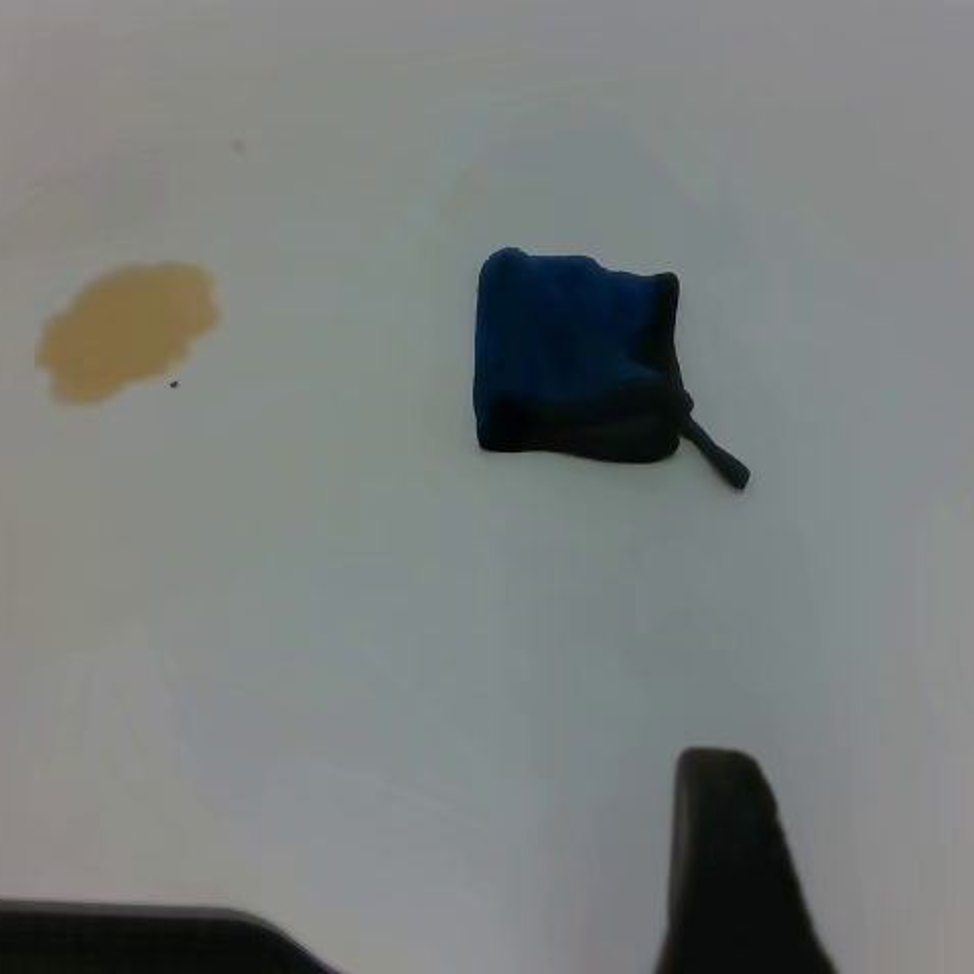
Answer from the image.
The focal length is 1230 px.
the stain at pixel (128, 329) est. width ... 0.091 m
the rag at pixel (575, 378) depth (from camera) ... 0.570 m
